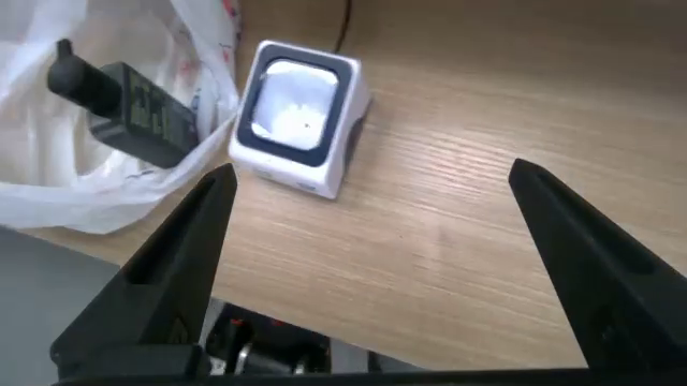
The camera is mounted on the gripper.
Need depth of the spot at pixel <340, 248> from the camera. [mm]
317 millimeters
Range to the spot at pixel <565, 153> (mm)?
305 millimeters
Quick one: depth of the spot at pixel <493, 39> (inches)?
13.2 inches
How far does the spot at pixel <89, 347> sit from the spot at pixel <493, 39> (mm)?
378 millimeters
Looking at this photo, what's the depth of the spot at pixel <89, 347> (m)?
0.061 meters
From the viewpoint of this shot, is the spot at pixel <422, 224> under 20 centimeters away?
No
